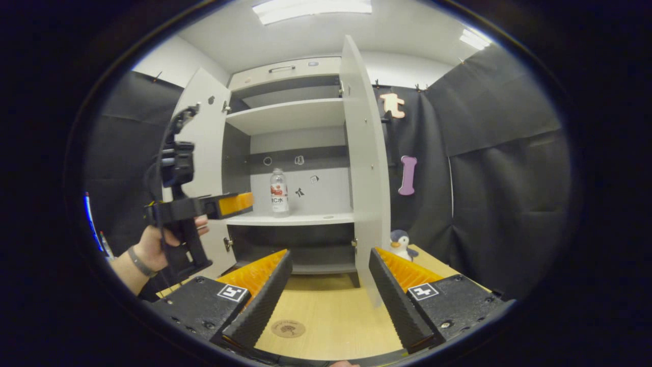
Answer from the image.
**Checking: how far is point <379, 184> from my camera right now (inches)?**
9.9

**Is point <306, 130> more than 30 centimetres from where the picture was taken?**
yes

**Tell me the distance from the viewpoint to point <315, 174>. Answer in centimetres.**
80.2

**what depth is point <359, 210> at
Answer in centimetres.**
41.8

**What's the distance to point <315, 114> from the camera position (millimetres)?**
596

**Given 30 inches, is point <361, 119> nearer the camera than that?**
yes

